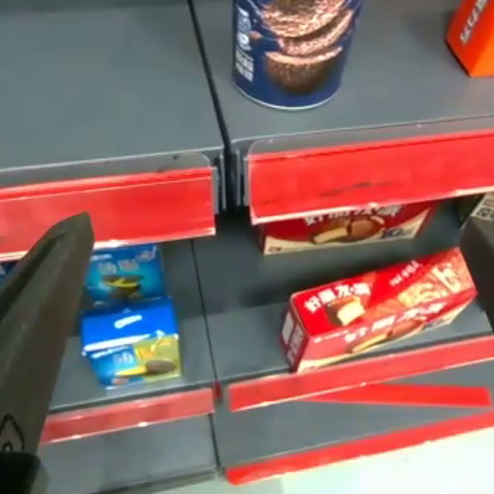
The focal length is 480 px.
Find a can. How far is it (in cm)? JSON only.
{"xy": [296, 16], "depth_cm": 26.0}
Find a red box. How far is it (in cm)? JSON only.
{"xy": [371, 309], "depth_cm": 56.8}
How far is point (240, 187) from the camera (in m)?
0.298
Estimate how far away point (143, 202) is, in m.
0.276
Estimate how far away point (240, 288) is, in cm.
69.9
